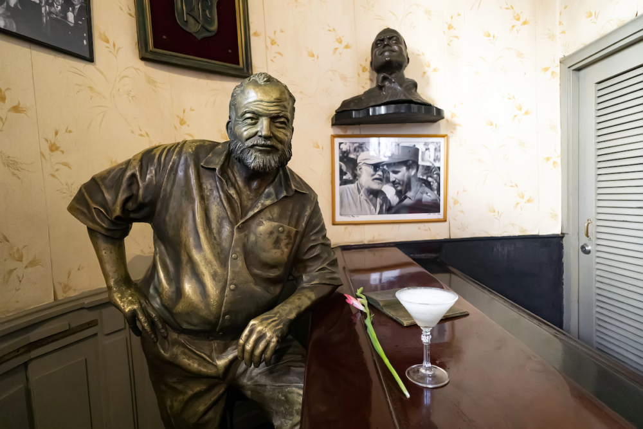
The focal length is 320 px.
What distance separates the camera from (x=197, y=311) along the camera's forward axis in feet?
3.60

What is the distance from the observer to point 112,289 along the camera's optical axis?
3.79ft

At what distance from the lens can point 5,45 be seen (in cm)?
130

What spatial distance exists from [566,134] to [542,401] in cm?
243

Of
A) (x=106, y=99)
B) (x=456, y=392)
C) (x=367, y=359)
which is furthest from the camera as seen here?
(x=106, y=99)

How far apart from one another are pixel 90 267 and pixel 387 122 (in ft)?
6.49

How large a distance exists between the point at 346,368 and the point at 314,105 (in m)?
1.85

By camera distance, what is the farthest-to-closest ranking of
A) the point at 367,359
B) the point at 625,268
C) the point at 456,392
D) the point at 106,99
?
the point at 625,268
the point at 106,99
the point at 367,359
the point at 456,392

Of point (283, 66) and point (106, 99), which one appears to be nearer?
point (106, 99)

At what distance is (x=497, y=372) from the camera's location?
78 centimetres

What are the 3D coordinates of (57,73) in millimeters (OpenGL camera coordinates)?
(-1195, 641, -1466)

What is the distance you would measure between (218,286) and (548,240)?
2530 mm

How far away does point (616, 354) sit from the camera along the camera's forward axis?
2.19m

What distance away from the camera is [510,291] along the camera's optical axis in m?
2.52

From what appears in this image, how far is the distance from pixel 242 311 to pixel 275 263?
20 cm

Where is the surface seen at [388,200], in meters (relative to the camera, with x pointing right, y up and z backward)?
(0.50, 0.11, -2.41)

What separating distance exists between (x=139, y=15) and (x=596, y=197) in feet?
10.2

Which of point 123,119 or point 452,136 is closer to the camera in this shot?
point 123,119

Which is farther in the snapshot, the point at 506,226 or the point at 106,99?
the point at 506,226

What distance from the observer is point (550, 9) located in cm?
240

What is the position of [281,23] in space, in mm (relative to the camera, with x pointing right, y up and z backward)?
(-266, 1287, -2182)

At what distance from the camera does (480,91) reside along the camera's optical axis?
241 cm

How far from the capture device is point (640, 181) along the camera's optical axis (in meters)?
1.98
